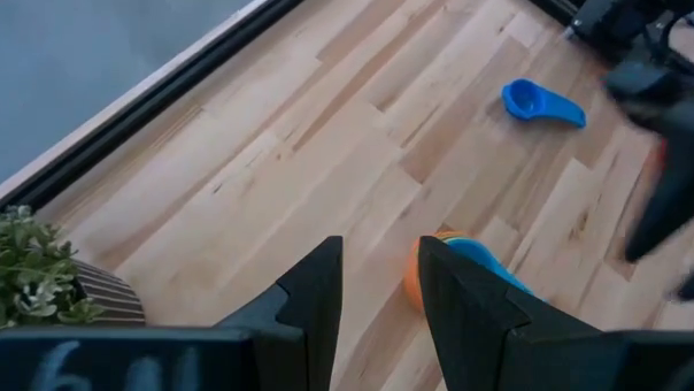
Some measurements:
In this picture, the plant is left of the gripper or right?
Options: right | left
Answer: left
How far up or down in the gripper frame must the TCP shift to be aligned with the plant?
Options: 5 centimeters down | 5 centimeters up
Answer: 5 centimeters down
